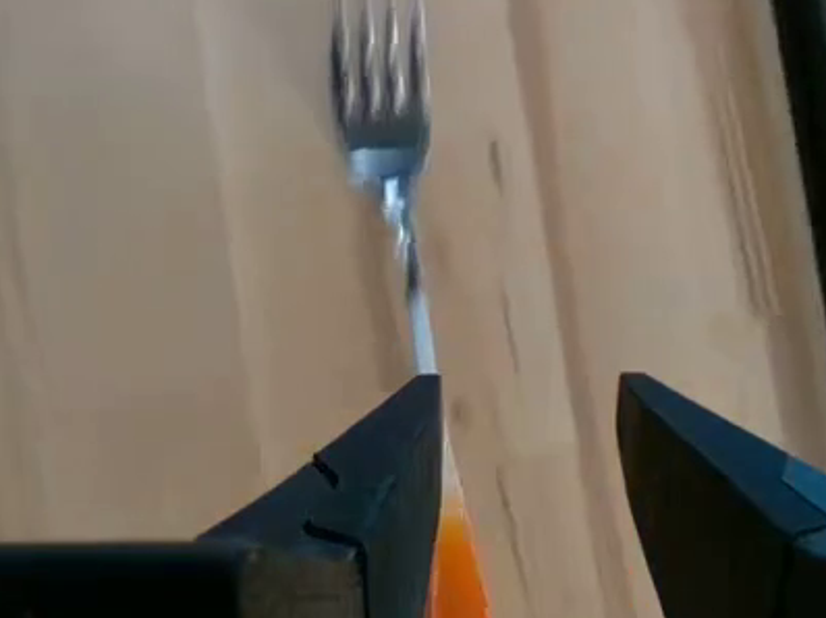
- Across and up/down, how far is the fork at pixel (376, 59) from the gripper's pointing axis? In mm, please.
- left 38 mm and up 49 mm
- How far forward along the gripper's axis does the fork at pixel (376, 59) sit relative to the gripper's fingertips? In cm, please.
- around 10 cm
